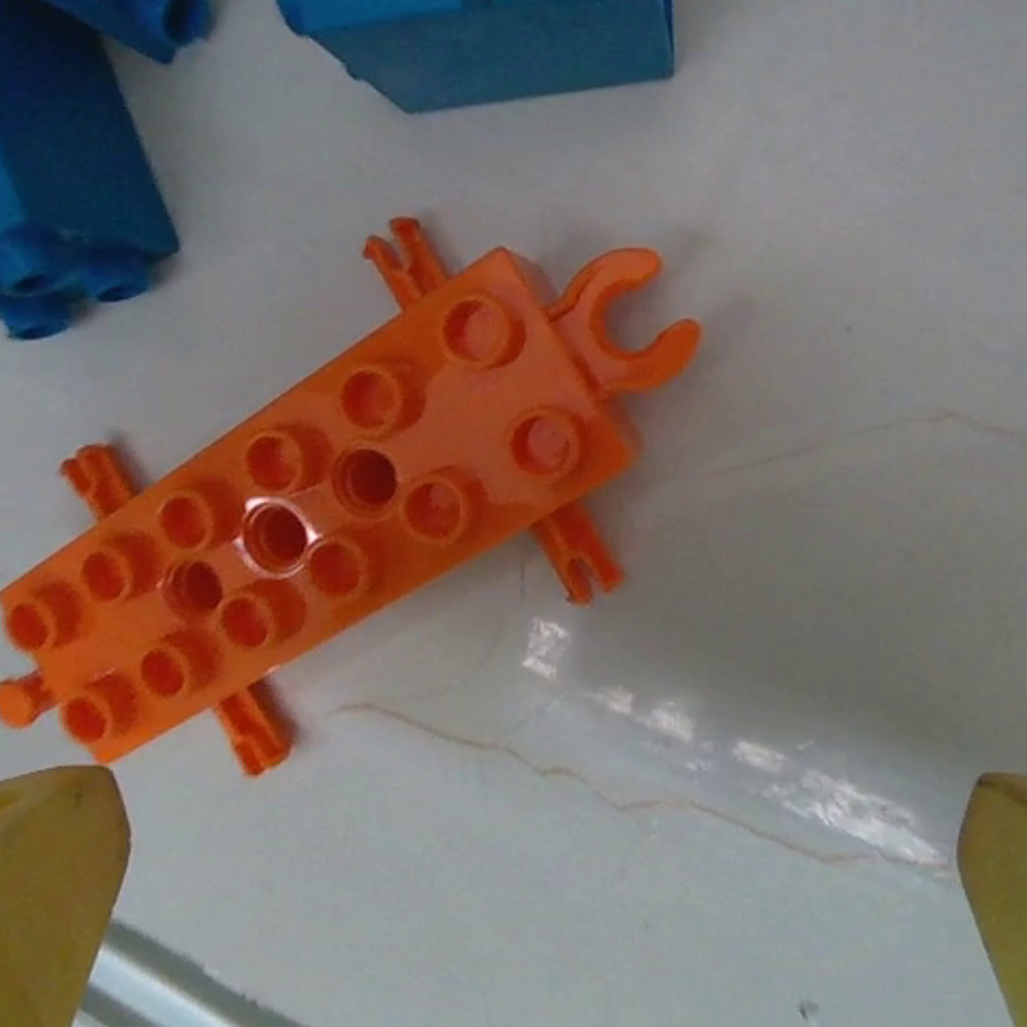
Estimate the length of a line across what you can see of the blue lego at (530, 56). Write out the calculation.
Physical size ≈ 4.1 cm
Opposite edges: (336, 56), (672, 56)
Apparent size = 672 - 336 = 336 px
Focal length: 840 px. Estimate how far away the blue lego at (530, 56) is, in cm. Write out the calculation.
Distance from the camera = focal length × physical size / apparent size = 840 × 4.1 / 336 = 10.2 cm
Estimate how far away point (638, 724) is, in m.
0.129
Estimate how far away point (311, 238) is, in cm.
12.6
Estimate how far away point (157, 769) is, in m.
0.150
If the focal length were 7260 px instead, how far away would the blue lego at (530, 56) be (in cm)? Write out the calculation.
Distance from the camera = focal length × physical size / apparent size = 7260 × 4.1 / 336 = 88.6 cm
